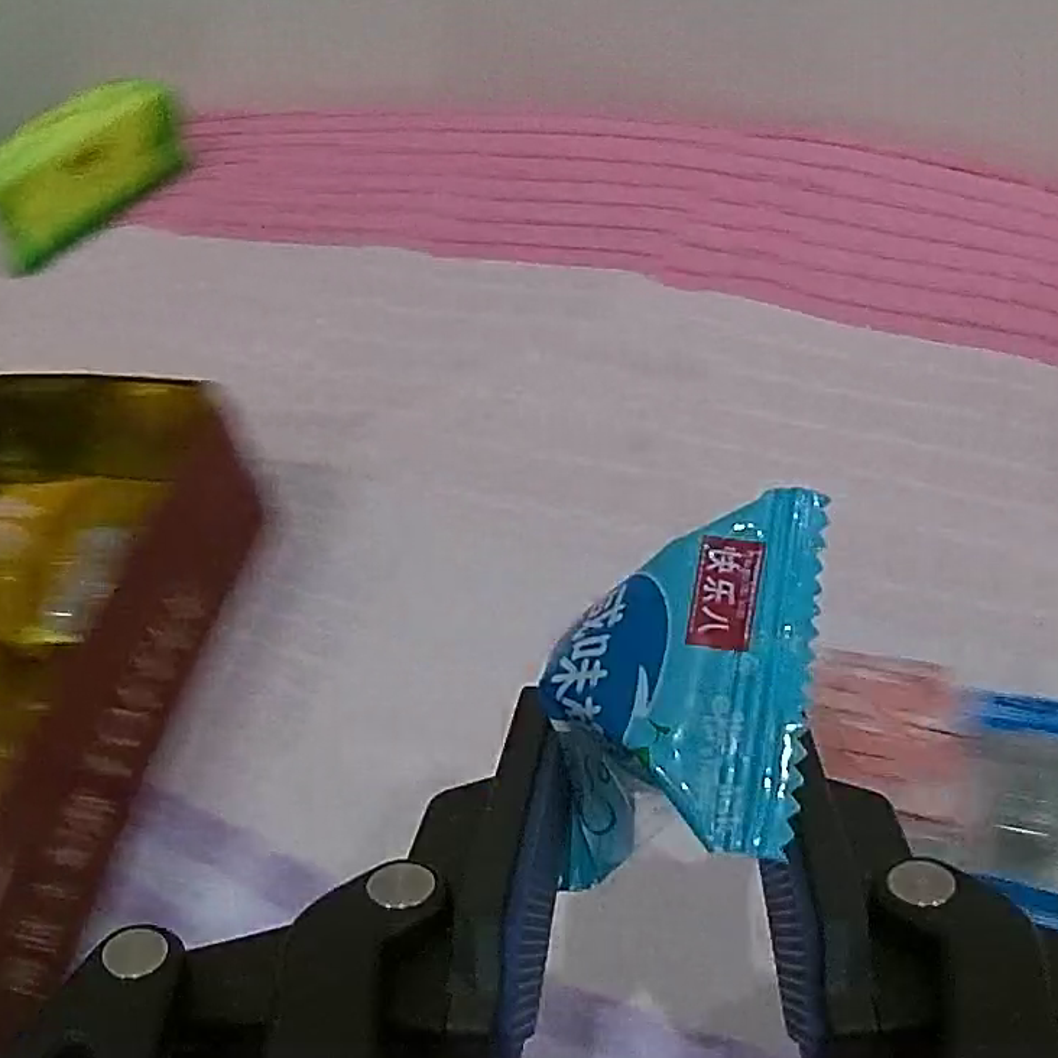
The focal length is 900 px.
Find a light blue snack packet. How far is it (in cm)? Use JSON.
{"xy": [675, 682], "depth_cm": 9.4}
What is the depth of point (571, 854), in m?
0.105
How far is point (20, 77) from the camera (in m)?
0.560
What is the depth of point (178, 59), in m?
0.507
